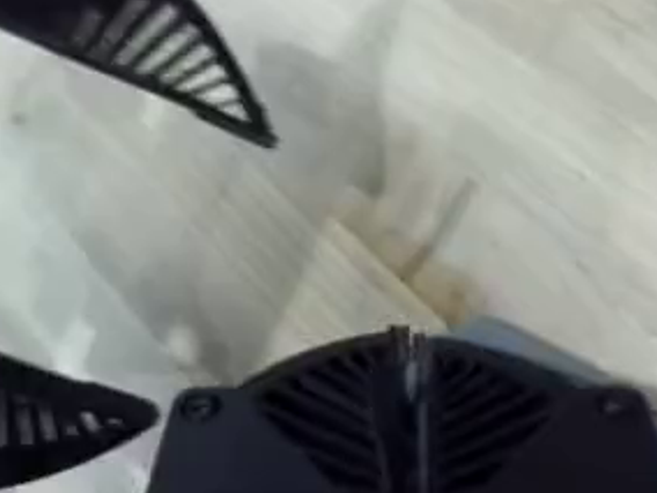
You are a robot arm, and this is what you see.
For this image, determine the depth of the point at (623,357). Measure in cm. Answer in a sentence.
=> It's roughly 27.2 centimetres from the lens.
For this image, determine the depth of the point at (84,443). Measure in cm. Answer in a sentence.
=> It's roughly 27.0 centimetres from the lens.
For this image, determine the depth of the point at (551,35). Measure in cm. Answer in a sentence.
=> It's roughly 30.6 centimetres from the lens.
For this image, determine the depth of the point at (602,142). Measure in cm. Answer in a sentence.
=> It's roughly 28.9 centimetres from the lens.
